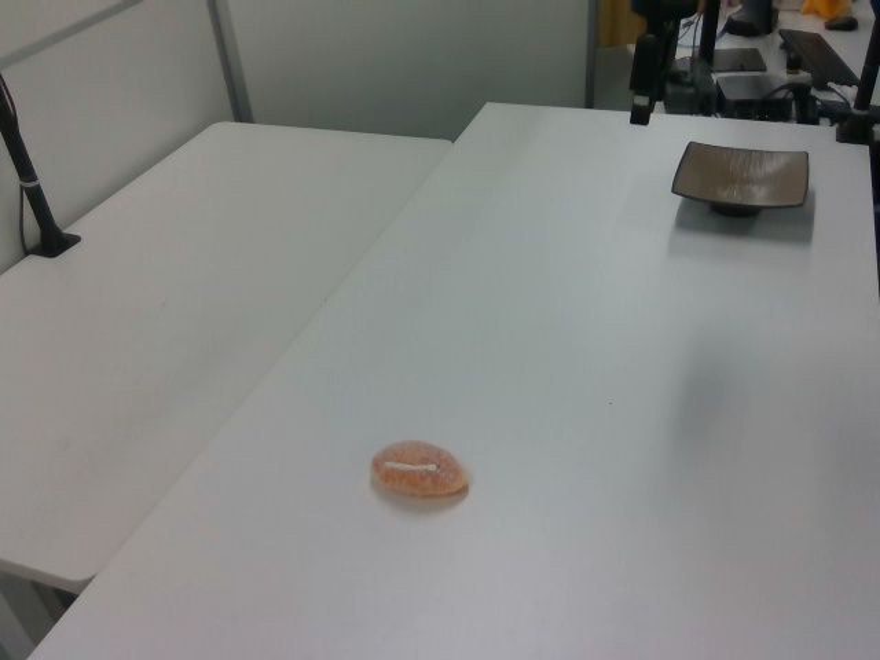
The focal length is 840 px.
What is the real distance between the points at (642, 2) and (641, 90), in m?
0.095
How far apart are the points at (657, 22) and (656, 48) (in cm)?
3.8
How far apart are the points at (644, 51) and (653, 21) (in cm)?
4.0
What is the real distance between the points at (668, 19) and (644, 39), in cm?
3.9
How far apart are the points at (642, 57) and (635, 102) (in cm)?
5.4
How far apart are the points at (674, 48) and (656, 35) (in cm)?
6.7
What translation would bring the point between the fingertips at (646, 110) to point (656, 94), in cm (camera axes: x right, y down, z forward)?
1.9, -2.8, 2.8
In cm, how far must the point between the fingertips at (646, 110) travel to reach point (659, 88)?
4.6
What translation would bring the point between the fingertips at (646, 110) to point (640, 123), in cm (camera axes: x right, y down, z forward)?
-1.7, 2.4, -3.8
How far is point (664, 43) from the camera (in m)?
0.948
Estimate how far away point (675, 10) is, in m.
0.917
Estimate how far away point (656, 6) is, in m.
0.918
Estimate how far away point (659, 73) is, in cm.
95.1
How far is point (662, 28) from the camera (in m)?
0.928
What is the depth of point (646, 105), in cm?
96.1
